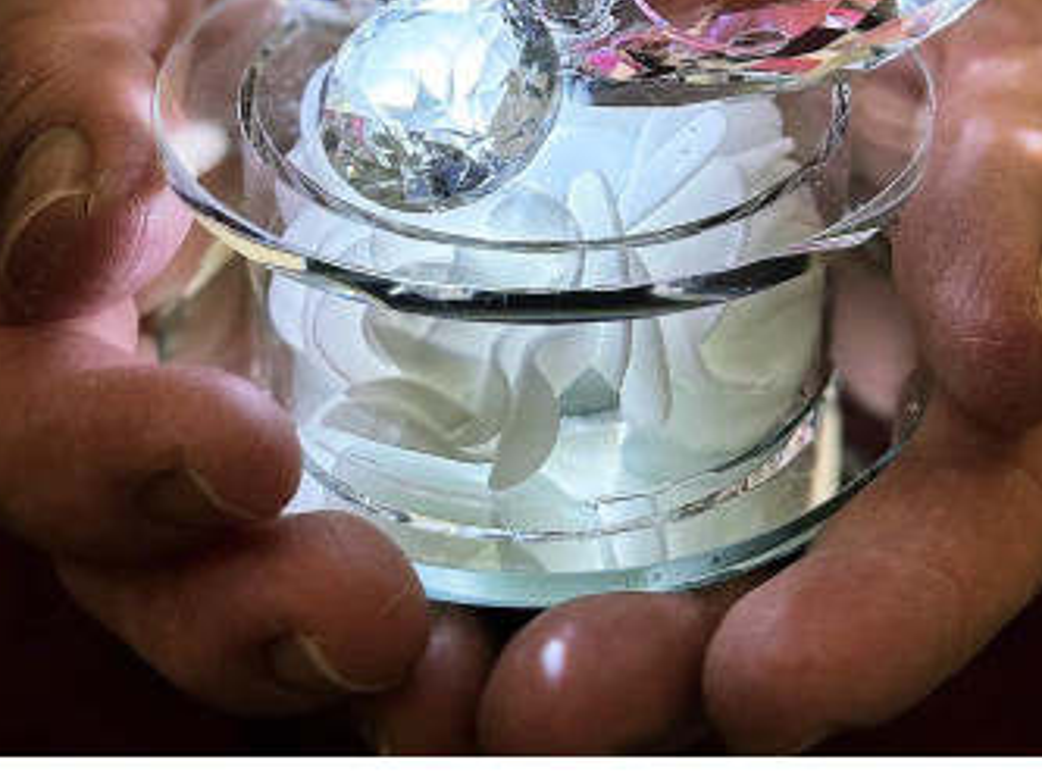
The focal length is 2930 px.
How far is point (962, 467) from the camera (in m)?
0.311
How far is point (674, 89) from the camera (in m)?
0.311
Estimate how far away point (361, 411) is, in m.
0.305
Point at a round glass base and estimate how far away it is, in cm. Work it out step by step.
Pixel: (592, 527)
Endpoints: (161, 351), (887, 464)
Size in pixels = √((887 - 161)² + (464 - 351)²) = 735 px
Physical size ≈ 7.8 cm
Depth = focal length × physical size / size in pixels = 2930 × 7.8 / 735 = 31.1 cm
